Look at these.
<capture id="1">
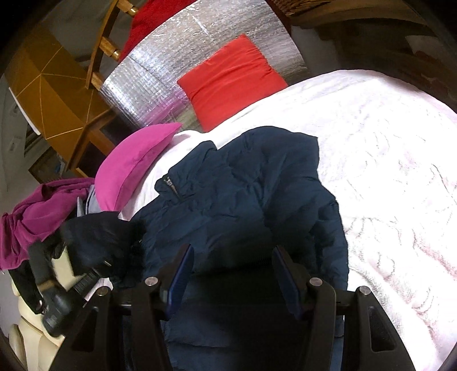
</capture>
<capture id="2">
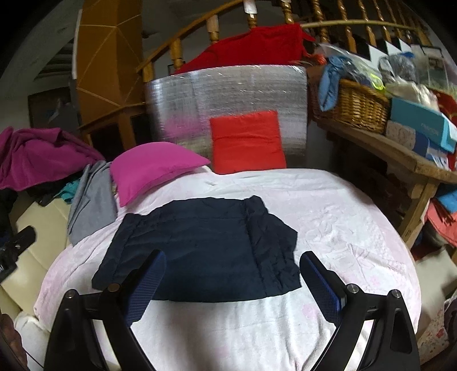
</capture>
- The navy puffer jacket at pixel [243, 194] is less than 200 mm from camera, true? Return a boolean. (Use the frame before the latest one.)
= false
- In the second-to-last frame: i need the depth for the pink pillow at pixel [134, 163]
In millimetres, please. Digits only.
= 472
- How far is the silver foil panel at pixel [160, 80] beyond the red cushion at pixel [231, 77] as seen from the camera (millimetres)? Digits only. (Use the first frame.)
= 112
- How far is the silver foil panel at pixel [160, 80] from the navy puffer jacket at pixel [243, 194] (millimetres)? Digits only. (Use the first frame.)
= 856
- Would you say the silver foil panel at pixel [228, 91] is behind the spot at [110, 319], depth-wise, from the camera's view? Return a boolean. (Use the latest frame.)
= true
